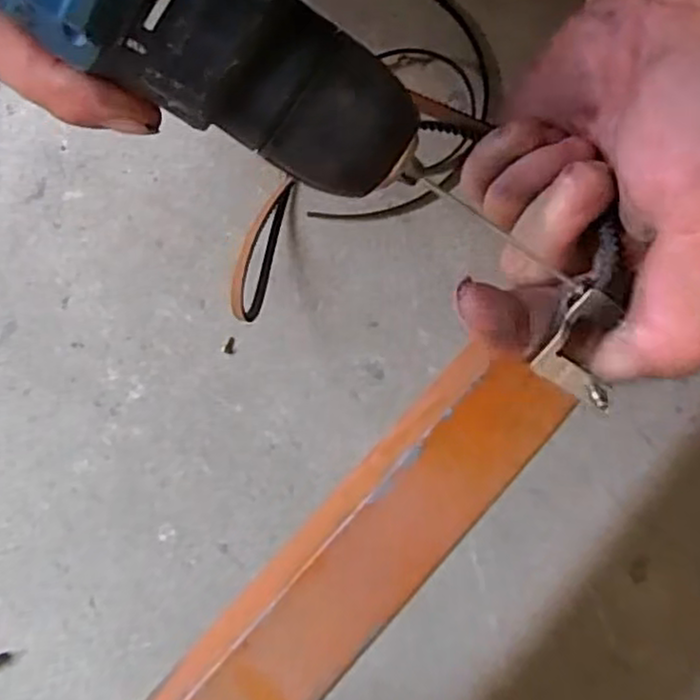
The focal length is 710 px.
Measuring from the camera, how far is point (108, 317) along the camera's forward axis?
45.1 cm

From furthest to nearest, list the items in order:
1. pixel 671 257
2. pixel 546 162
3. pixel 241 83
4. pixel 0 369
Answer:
pixel 0 369 → pixel 546 162 → pixel 671 257 → pixel 241 83

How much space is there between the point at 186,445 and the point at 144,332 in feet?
0.25

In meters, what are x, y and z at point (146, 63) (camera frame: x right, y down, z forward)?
(-0.047, -0.066, 0.148)

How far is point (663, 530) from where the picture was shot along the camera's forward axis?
1.581 ft

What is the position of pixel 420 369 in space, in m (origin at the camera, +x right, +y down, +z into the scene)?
(0.041, 0.005, 0.468)

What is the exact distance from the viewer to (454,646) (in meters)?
0.47

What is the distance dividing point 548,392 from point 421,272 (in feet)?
0.65

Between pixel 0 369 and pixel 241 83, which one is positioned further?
pixel 0 369

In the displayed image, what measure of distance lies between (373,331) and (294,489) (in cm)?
10.8

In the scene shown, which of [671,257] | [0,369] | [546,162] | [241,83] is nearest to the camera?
[241,83]

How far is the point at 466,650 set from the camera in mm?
469

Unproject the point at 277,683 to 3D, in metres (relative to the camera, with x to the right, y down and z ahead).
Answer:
(-0.028, 0.111, 0.277)

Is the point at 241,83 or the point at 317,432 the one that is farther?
the point at 317,432

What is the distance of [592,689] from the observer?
48.0cm

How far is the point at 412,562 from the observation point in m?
0.28

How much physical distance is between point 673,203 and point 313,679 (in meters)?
0.20

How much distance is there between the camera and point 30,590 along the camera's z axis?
0.45 metres

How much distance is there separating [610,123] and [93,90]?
150mm

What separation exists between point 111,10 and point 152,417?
34.4 cm

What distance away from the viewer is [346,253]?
0.47m

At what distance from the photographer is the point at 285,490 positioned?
0.46 meters
